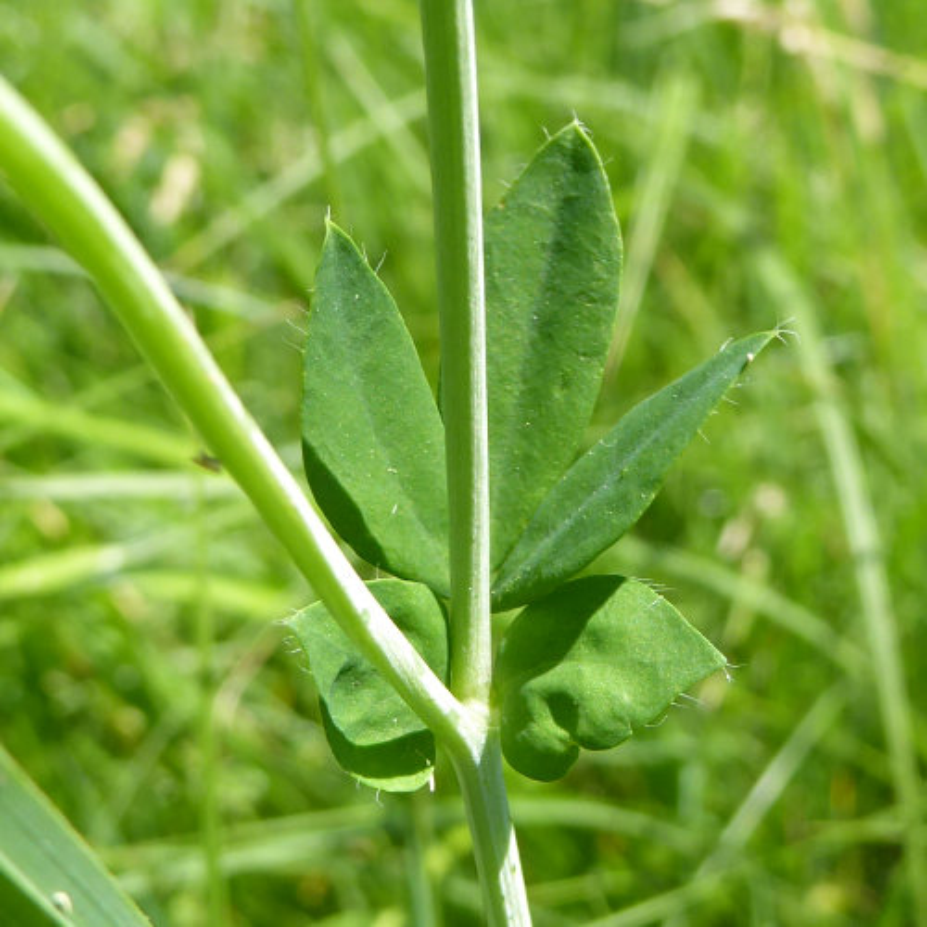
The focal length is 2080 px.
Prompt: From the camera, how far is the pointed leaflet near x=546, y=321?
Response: I'd say 6.6 cm.

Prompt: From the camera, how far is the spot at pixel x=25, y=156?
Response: I'd say 4.6 cm.

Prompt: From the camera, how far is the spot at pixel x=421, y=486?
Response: I'd say 6.5 cm.

